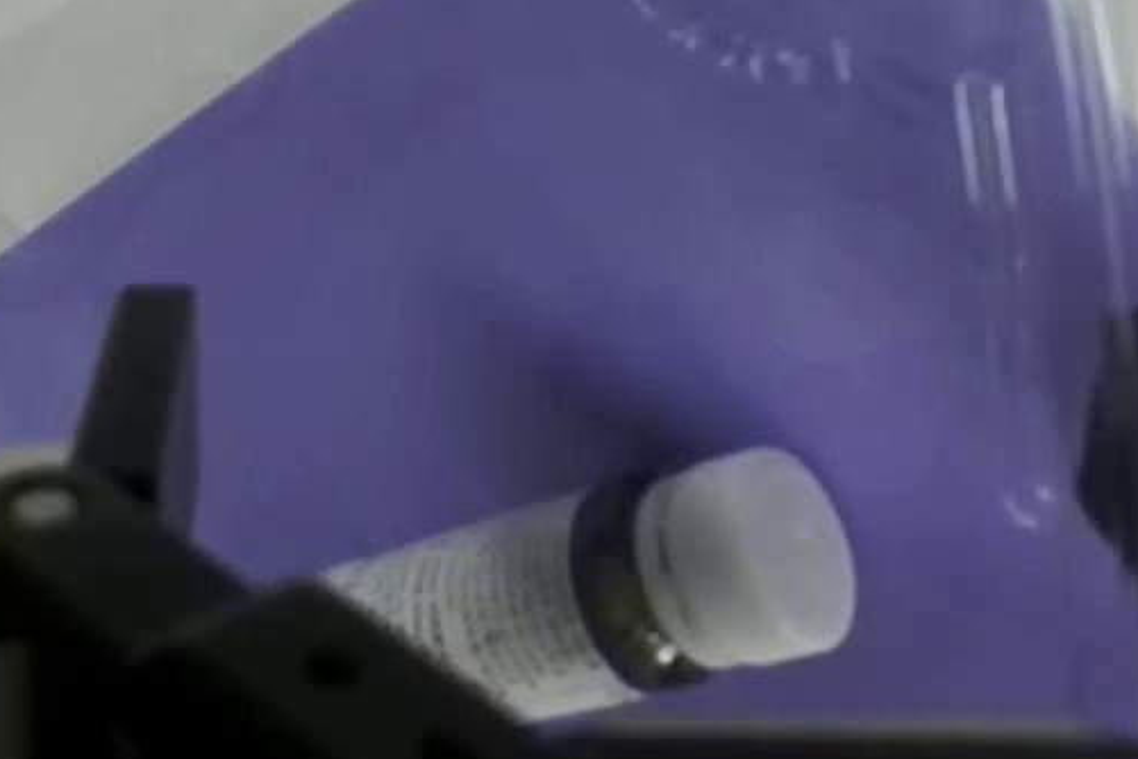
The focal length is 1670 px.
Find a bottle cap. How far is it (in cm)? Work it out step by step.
Position in the image: (741, 535)
Edge pixels: (720, 457), (772, 662)
Size in pixels = √((772 − 720)² + (662 − 457)²) = 211 px
True size ≈ 2.2 cm
Distance from the camera = focal length × true size / size in pixels = 1670 × 2.2 / 211 = 17.4 cm
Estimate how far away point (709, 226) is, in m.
0.191
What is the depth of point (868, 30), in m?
0.175
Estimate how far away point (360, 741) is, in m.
0.086
